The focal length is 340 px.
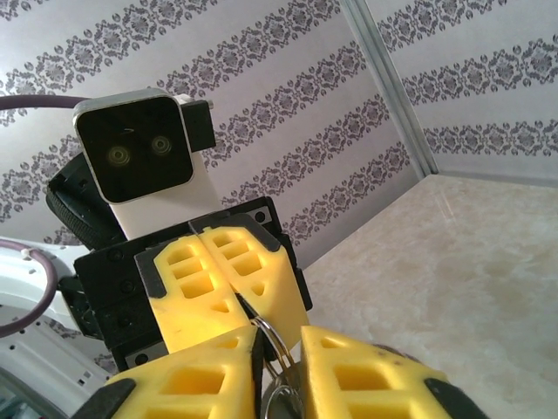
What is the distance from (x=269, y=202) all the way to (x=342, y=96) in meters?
0.680

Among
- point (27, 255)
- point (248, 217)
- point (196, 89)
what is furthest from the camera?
point (196, 89)

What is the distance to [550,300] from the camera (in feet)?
1.368

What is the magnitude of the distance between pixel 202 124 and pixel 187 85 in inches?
23.20

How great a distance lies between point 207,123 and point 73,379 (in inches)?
15.98

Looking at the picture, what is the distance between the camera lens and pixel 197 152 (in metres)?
0.173

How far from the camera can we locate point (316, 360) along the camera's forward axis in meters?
0.071

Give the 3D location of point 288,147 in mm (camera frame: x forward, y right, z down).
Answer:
(787, 20, -151)

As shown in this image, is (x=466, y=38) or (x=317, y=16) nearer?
(x=466, y=38)

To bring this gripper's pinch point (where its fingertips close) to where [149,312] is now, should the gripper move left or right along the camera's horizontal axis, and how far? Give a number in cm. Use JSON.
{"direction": "left", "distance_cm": 6.2}

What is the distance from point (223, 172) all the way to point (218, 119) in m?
0.113

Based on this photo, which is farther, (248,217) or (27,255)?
(27,255)

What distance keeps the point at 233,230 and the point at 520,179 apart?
0.731m

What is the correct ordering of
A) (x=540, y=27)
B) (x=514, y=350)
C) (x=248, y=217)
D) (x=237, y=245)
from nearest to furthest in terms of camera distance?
(x=237, y=245), (x=248, y=217), (x=514, y=350), (x=540, y=27)

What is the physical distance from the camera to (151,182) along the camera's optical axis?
164 mm

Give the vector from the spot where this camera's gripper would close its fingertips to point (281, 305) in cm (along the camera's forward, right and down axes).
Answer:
(1.6, 0.0, -0.6)

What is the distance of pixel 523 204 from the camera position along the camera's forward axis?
22.94 inches

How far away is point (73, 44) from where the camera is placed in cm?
62.3

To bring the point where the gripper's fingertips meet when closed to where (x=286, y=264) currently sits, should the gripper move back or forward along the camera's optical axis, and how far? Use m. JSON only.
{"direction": "forward", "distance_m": 0.031}

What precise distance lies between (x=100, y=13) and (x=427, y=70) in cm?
65.2

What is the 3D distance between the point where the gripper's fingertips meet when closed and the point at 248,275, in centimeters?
3.1

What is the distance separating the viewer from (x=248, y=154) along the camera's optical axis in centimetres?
76.3

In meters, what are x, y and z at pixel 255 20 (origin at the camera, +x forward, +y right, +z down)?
(0.712, -0.049, -0.403)

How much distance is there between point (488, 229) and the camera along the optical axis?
581 millimetres

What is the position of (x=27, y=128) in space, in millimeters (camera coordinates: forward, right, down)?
(626, -465, -156)

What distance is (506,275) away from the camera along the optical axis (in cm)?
48.1
